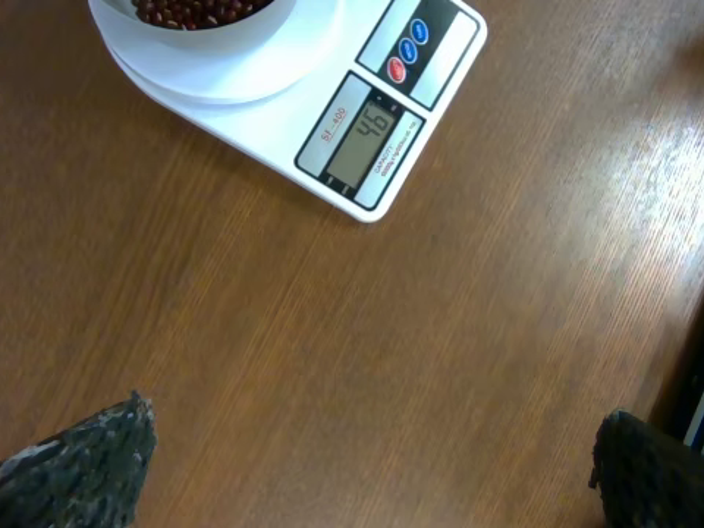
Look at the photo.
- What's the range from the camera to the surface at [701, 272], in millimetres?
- The surface at [701, 272] sits about 305 millimetres away.
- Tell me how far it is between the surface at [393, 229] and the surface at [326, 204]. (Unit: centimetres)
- Around 4.5 centimetres, point to point.
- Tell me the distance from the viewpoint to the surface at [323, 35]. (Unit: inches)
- Roughly 10.9 inches.
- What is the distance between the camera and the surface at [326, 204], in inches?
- I'd say 11.9 inches.
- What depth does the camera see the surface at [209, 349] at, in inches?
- 11.6 inches, roughly.
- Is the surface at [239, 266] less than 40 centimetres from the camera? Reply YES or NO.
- YES
